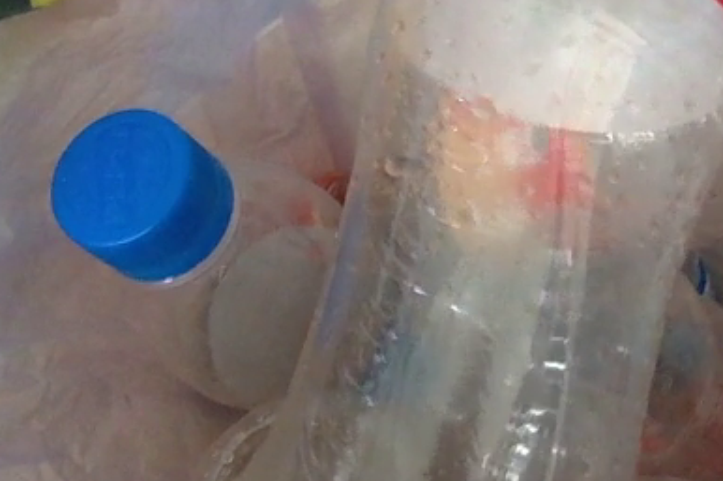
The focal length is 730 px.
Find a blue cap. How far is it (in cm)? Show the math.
Pixel: (141, 197)
Edge pixels: (74, 138), (209, 254)
Size in the image = sqrt((209 - 74)^2 + (254 - 138)^2) = 178 px
Physical size: about 3.3 cm
Distance = focal length * physical size / size in the image = 730 * 3.3 / 178 = 13.5 cm
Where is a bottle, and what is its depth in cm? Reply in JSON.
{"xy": [229, 244], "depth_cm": 14.7}
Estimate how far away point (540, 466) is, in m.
0.09
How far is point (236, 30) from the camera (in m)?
0.20
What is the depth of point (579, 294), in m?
0.09
